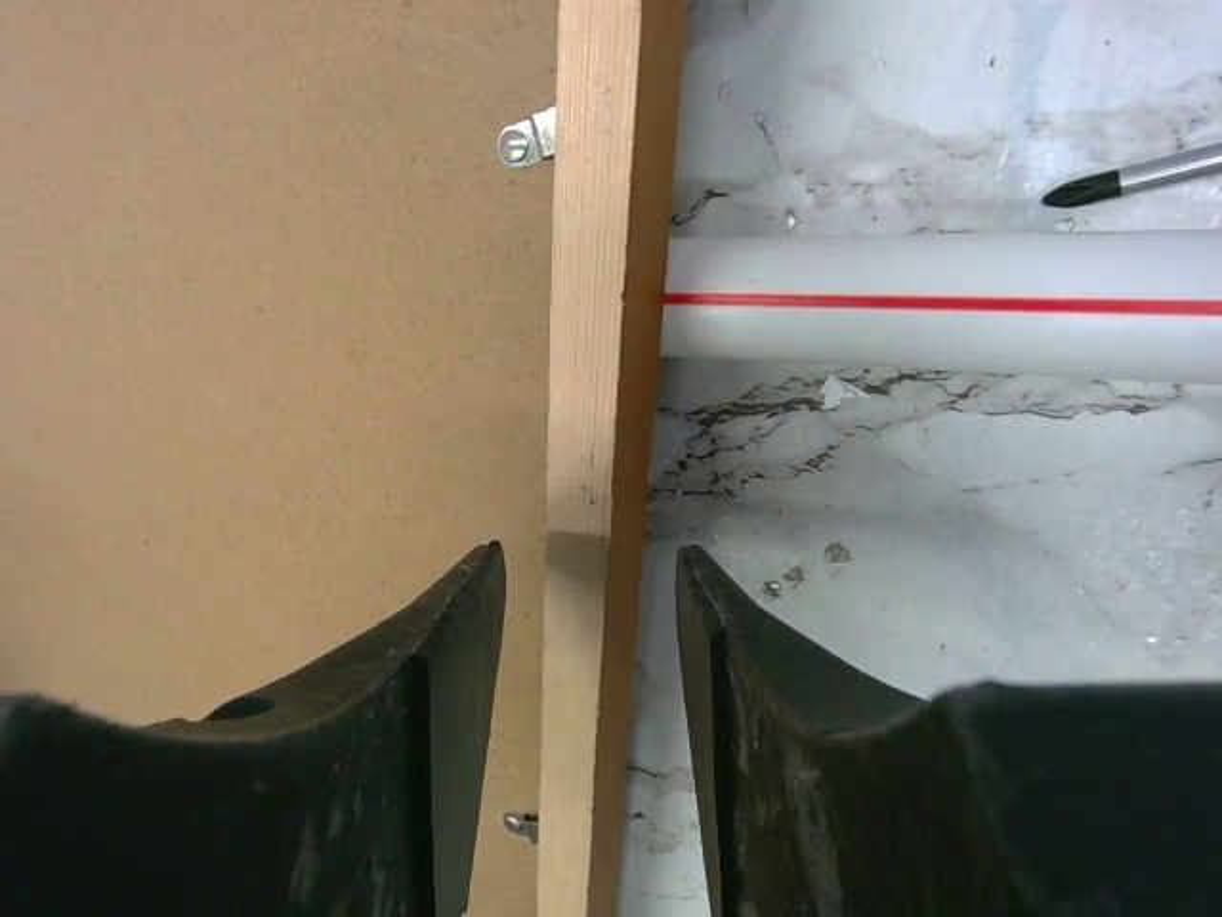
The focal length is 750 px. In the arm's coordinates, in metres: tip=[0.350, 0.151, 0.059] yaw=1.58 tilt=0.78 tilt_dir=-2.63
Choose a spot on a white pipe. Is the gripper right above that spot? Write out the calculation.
White pipe: at (1066, 304)
Going straight down, the gripper lands at: (589, 560)
Gap right in the picture ~ 0.079 m
Gap up in the picture ~ 0.048 m
Picture right, in the arm's axes = (cos(yaw), sin(yaw)) = (cos(1.58), sin(1.58)) = (-0.009, 1.000)
Picture up, in the arm's axes = (-sin(yaw), cos(yaw)) = (-1.000, -0.009)
Move = gap right * picture right + gap up * picture up = 0.079 * (-0.009, 1.000) + 0.048 * (-1.000, -0.009) = (-0.049, 0.079) m
Target = tip + move = (0.350, 0.151) + (-0.049, 0.079) = (0.301, 0.230) m
Distance to move = sqrt((-0.049)**2 + 0.079**2) = 0.093 m
Lined up (within 0.02 m)? 0.093 >= 0.02, so no
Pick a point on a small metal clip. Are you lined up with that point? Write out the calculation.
Small metal clip: at (527, 142)
Going straight down, the gripper lands at: (589, 560)
Gap right in the picture ~ -0.022 m
Gap up in the picture ~ 0.084 m
Picture right, in the arm's axes = (cos(yaw), sin(yaw)) = (cos(1.58), sin(1.58)) = (-0.009, 1.000)
Picture up, in the arm's axes = (-sin(yaw), cos(yaw)) = (-1.000, -0.009)
Move = gap right * picture right + gap up * picture up = -0.022 * (-0.009, 1.000) + 0.084 * (-1.000, -0.009) = (-0.084, -0.023) m
Target = tip + move = (0.350, 0.151) + (-0.084, -0.023) = (0.266, 0.128) m
Distance to move = sqrt((-0.084)**2 + (-0.023)**2) = 0.087 m
Lined up (within 0.02 m)? 0.087 >= 0.02, so no
